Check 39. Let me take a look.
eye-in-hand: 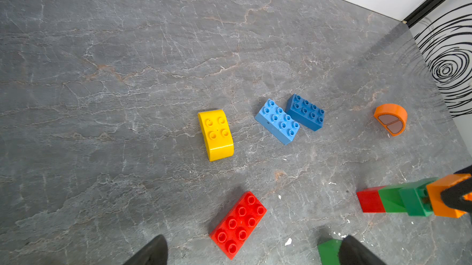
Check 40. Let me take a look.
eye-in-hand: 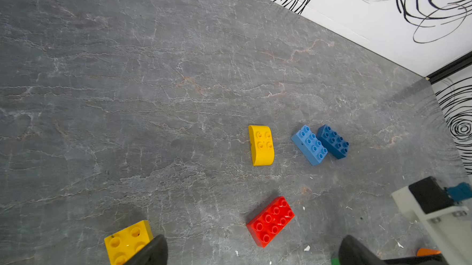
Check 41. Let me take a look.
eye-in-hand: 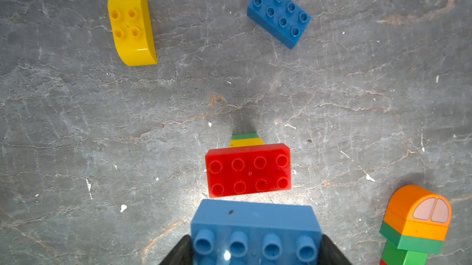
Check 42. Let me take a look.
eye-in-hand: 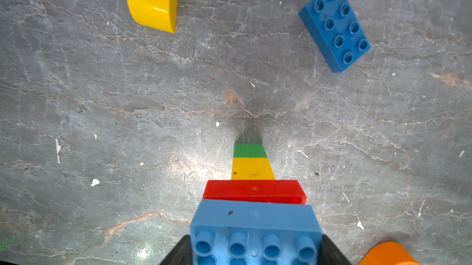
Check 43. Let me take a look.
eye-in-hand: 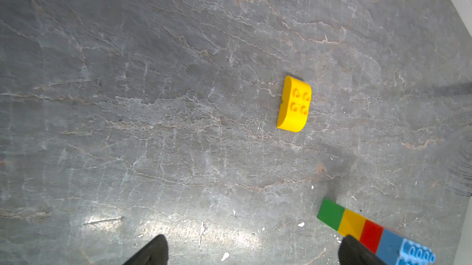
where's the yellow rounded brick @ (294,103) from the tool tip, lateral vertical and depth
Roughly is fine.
right 5 centimetres; up 3 centimetres; forward 15 centimetres

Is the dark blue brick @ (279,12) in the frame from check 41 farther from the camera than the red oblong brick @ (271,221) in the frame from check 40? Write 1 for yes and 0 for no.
0

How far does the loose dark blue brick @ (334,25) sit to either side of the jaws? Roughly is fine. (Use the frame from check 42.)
right 7 centimetres

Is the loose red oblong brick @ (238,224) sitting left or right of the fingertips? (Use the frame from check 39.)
left

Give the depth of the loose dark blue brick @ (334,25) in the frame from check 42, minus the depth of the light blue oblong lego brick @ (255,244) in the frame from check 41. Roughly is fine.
7 centimetres

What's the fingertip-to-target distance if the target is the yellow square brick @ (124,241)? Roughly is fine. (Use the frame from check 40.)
14 centimetres

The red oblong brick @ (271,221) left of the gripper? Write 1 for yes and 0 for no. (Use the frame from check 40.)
0

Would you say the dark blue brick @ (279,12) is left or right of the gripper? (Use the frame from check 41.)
right

